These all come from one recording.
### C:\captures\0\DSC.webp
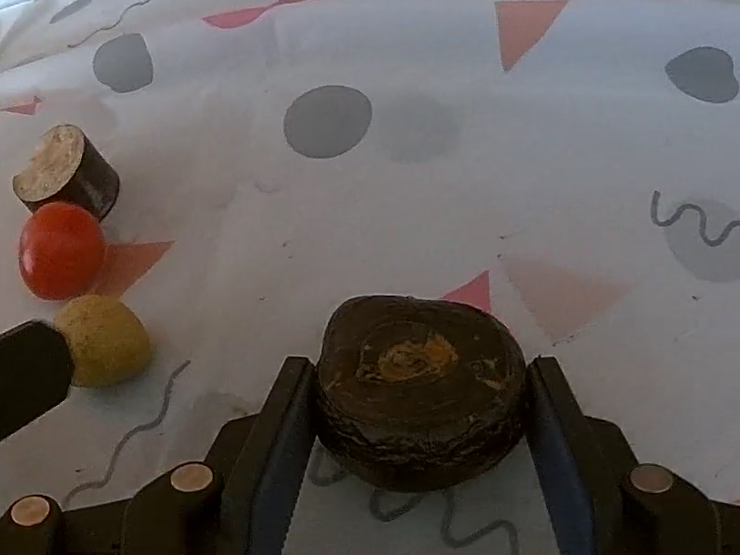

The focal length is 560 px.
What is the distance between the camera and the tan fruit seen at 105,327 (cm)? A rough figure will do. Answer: about 12 centimetres
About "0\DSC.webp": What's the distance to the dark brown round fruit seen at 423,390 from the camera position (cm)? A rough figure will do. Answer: about 10 centimetres
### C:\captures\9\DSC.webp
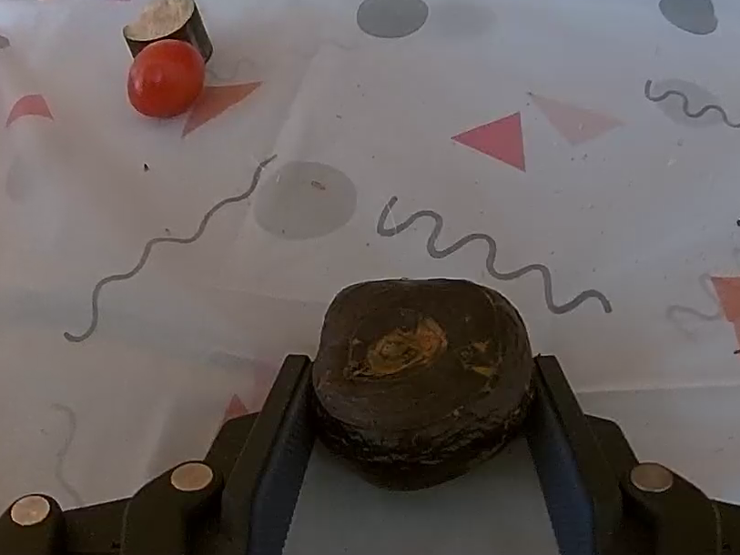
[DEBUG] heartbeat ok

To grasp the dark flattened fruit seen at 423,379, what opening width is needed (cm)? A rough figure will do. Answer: about 4 centimetres
